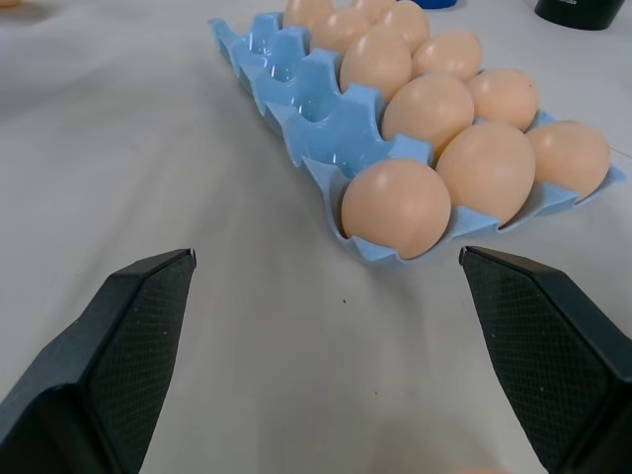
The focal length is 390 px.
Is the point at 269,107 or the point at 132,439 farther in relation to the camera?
the point at 269,107

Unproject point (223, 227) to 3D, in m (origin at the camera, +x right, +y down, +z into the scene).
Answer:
(-0.041, -0.004, 0.187)

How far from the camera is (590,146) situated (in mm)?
164

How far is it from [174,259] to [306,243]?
3.77 inches

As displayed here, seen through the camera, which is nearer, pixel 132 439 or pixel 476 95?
pixel 132 439

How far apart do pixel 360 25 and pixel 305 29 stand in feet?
0.13

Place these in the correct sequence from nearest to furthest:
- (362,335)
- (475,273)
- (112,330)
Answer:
1. (112,330)
2. (475,273)
3. (362,335)

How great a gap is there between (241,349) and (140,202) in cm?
10.0

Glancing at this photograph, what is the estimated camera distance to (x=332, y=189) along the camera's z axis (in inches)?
6.38

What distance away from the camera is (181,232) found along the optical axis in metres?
0.18

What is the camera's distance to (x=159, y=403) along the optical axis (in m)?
0.08

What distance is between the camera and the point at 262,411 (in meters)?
0.13

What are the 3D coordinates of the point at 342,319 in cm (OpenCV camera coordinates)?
(1.3, 3.3, 15.4)

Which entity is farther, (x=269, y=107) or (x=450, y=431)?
(x=269, y=107)

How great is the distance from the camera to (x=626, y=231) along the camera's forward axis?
0.19 metres

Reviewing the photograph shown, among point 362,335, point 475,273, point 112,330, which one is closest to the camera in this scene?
point 112,330

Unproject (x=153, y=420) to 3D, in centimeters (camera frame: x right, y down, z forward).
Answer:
(-3.0, 3.5, 7.3)

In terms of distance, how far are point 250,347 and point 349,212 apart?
0.204 feet

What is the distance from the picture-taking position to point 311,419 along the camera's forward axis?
0.13 metres

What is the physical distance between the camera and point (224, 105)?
0.27 meters

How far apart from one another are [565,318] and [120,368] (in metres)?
0.07

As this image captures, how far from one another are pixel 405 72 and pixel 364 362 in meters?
0.16

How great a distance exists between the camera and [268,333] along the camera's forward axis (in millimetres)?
148
